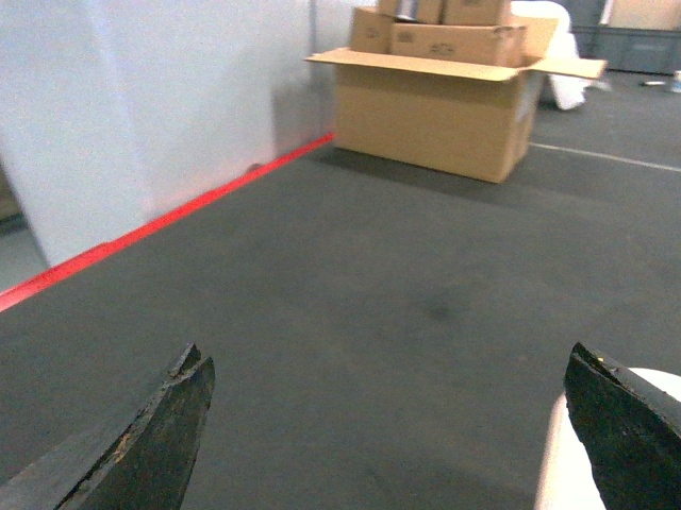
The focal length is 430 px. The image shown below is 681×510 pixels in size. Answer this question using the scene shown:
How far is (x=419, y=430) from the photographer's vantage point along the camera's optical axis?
0.450m

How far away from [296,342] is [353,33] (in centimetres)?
84.0

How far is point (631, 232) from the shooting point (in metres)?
0.825

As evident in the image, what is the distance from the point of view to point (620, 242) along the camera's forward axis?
792 mm

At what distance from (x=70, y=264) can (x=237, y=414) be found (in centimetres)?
43.4

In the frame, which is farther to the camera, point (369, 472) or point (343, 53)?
point (343, 53)

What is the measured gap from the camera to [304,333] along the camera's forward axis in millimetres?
575

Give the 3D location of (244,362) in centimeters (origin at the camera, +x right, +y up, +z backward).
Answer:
(-13.0, -12.0, -52.8)

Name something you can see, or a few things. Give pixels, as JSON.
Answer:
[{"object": "carton", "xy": [447, 89]}, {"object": "white wall", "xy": [139, 106]}, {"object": "box", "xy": [564, 468]}]

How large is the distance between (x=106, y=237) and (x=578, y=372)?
850 mm

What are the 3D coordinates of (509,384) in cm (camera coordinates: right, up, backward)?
(18.7, -14.0, -50.5)

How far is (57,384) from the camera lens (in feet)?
1.629

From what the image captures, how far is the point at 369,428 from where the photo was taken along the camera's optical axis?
0.452 metres

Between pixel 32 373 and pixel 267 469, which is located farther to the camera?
pixel 32 373

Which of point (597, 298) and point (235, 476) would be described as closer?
point (235, 476)

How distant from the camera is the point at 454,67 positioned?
88.5 centimetres

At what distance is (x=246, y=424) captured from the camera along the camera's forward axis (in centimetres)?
45.4

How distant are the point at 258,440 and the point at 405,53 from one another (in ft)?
2.977
